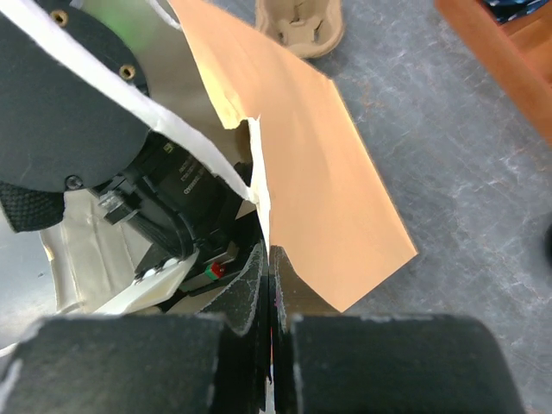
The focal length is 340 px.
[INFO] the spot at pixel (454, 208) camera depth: 39.0 cm.
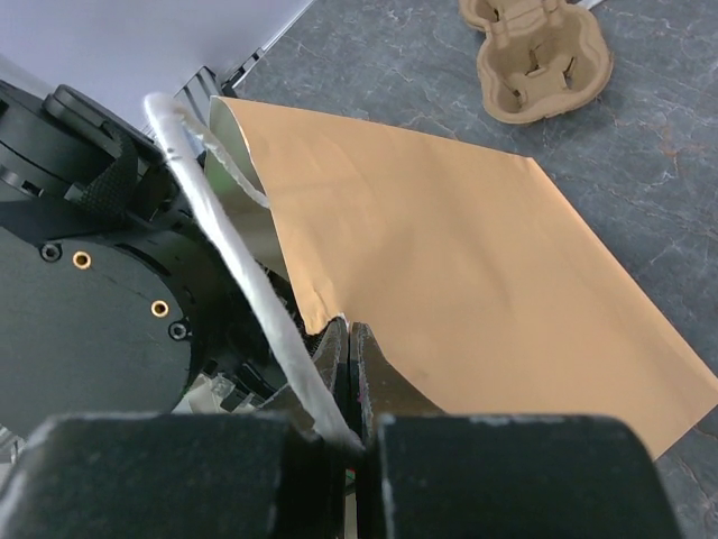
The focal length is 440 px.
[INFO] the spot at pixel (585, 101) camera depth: 36.1 cm.
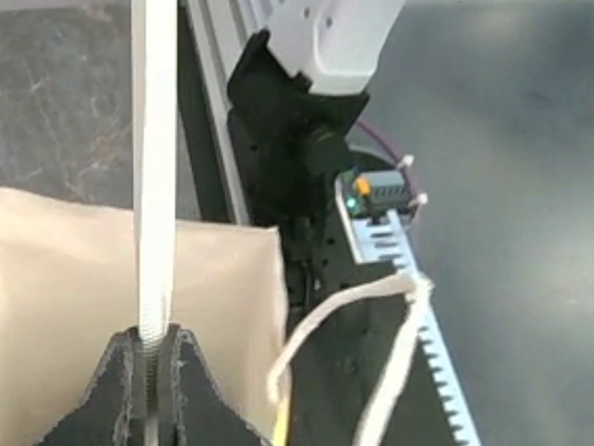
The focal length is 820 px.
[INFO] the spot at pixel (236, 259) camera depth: 31.7 cm.
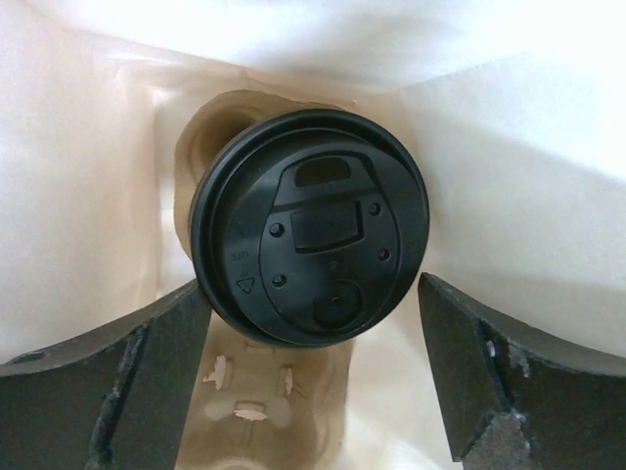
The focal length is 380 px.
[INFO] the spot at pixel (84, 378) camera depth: 6.8 cm.
